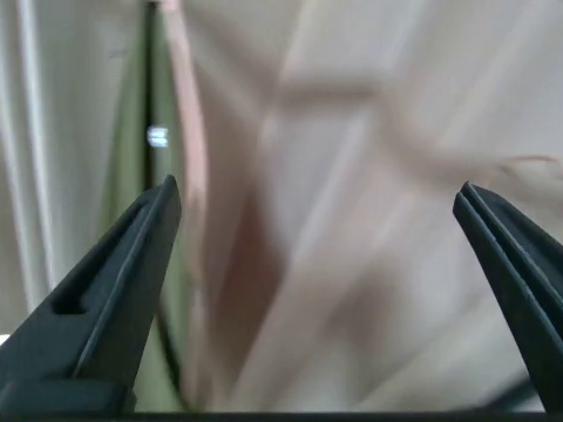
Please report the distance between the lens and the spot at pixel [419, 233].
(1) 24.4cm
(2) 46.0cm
(2) 46.0cm
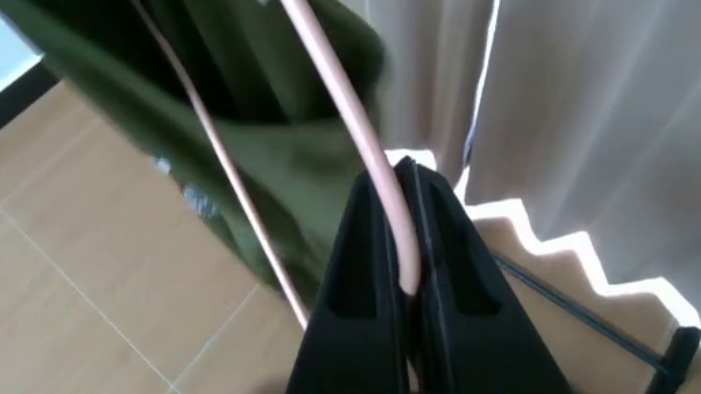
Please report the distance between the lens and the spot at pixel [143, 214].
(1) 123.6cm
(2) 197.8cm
(1) 123.6cm
